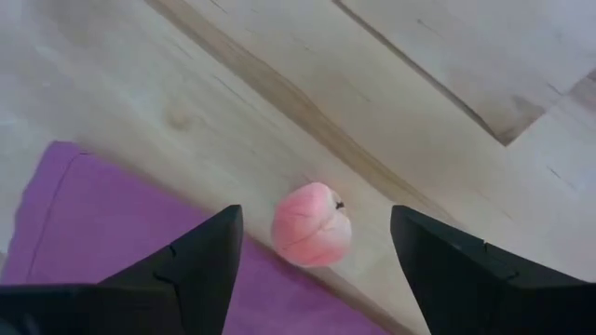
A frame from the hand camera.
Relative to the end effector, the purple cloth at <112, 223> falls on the left.
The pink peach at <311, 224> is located 0.4 in from the end effector's fingertips.
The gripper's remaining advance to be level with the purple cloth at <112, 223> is 1.4 in.
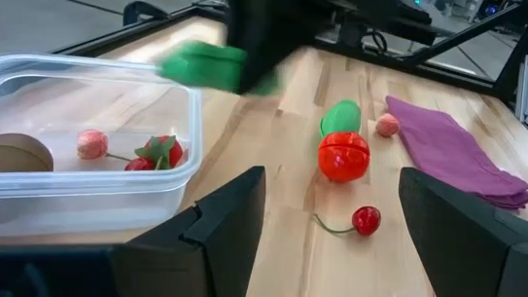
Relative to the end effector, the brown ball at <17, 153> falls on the left.
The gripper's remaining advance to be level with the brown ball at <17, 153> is 3.6 in.
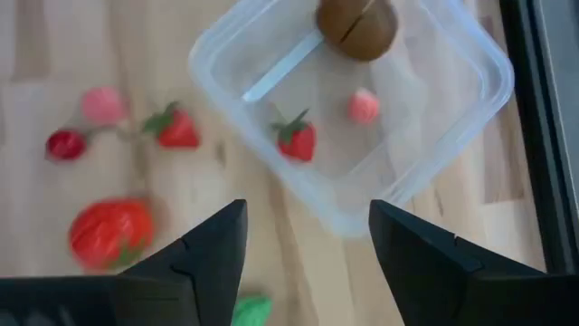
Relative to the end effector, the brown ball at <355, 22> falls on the right.
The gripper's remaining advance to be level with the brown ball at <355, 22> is 6.4 in.
